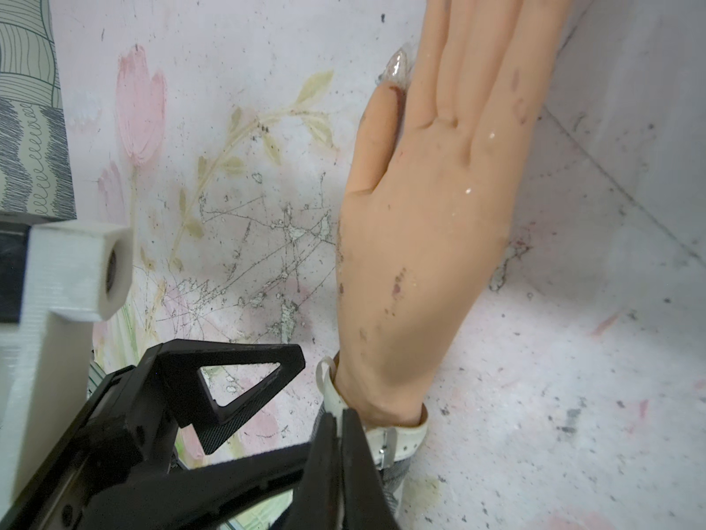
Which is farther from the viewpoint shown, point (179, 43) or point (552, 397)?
point (179, 43)

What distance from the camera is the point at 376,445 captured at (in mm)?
124

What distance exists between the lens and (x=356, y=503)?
0.204 ft

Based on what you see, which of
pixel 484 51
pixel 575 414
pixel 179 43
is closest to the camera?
pixel 484 51

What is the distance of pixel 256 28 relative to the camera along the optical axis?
188 mm

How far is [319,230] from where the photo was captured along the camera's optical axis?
7.32 inches

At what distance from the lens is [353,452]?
0.076 meters

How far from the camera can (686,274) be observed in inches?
4.18

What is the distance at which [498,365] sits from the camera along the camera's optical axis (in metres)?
0.142

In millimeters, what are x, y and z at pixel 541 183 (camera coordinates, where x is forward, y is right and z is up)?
(123, 75, 30)

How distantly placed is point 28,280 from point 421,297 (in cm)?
12.3

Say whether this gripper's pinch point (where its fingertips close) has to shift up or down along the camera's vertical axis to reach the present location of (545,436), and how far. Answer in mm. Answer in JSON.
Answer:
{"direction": "down", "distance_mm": 21}

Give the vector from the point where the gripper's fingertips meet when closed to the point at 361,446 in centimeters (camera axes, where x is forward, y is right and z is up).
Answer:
(-1.8, 0.7, 0.5)

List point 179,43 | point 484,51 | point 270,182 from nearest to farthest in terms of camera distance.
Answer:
point 484,51 < point 270,182 < point 179,43

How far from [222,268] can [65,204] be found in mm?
431

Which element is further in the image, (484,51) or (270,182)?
(270,182)

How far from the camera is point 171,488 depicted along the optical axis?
0.285ft

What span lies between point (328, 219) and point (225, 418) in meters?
0.128

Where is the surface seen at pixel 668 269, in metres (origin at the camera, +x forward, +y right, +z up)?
(0.108, 0.107, -0.001)

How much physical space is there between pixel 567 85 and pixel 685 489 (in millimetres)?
142

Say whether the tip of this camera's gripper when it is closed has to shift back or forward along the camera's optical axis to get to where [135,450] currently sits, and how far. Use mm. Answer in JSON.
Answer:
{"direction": "forward", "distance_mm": 18}

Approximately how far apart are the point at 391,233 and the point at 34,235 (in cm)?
11.4

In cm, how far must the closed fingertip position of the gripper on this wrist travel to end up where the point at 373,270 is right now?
5.5

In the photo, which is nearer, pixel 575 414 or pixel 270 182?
pixel 575 414

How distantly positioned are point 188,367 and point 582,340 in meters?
0.187

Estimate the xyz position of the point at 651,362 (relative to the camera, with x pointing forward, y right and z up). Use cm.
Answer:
(11.5, 10.7, -3.3)

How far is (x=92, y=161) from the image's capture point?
375 mm
